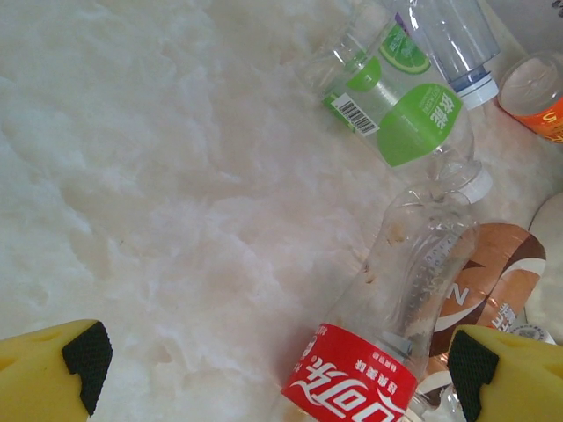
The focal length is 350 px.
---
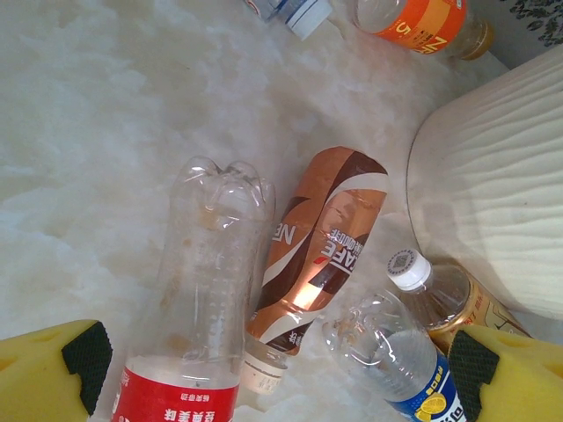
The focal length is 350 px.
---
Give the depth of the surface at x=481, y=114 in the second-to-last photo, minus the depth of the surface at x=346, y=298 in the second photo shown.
5.3 centimeters.
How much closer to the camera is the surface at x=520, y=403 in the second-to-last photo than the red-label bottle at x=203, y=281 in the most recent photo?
11.3 centimeters.
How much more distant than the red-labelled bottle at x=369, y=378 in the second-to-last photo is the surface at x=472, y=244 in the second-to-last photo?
Around 5.4 centimeters.
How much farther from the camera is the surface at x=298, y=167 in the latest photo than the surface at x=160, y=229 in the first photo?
8.2 centimeters.
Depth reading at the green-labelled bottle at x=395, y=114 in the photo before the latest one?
Around 21.7 centimeters.
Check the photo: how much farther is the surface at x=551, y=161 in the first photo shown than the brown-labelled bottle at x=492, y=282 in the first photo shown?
Around 15.3 centimeters.
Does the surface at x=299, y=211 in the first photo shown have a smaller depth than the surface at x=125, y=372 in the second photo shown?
No.
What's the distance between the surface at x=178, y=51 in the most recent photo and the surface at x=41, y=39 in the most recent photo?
Around 8.0 centimeters.
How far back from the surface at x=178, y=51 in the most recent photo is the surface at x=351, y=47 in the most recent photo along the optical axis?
Around 7.6 centimeters.
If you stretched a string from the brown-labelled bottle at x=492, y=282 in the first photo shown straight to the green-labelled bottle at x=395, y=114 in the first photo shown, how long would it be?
Around 12.7 centimeters.
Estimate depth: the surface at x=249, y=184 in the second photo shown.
Around 20.5 centimeters.
